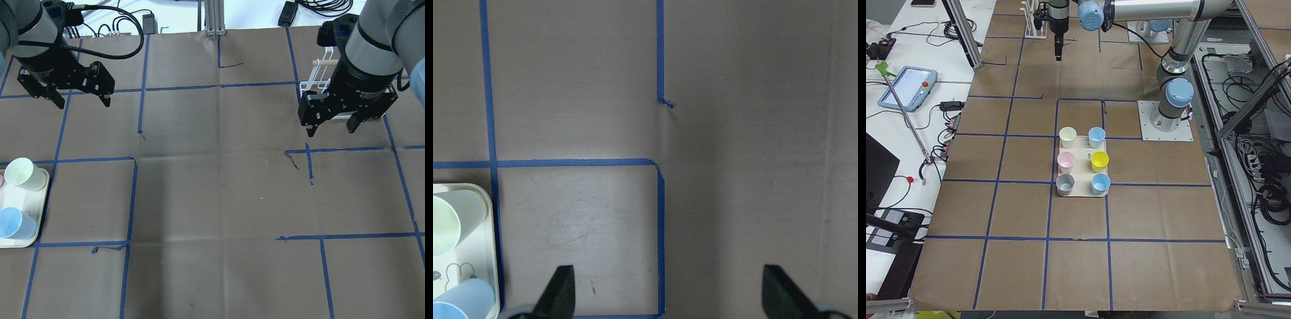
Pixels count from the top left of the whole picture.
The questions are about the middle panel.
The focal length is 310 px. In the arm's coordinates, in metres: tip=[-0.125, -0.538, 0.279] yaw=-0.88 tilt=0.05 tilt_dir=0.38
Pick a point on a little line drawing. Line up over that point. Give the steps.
Little line drawing: pixel (456, 272)
Where the gripper would land: (654, 187)
Offset right in the picture ~ -0.301 m
Offset up in the picture ~ -0.125 m
Picture right, in the arm's axes = (cos(yaw), sin(yaw)) = (cos(-0.88), sin(-0.88)) = (0.637, -0.771)
Picture up, in the arm's axes = (-sin(yaw), cos(yaw)) = (0.771, 0.637)
Move = offset right * picture right + offset up * picture up = -0.301 * (0.637, -0.771) + (-0.125) * (0.771, 0.637) = (-0.288, 0.152) m
Goal = tip + move = (-0.125, -0.538) + (-0.288, 0.152) = (-0.413, -0.386) m
Distance to move = sqrt((-0.288)**2 + 0.152**2) = 0.326 m
Lined up before the move (within 0.02 m)? 0.326 >= 0.02, so no
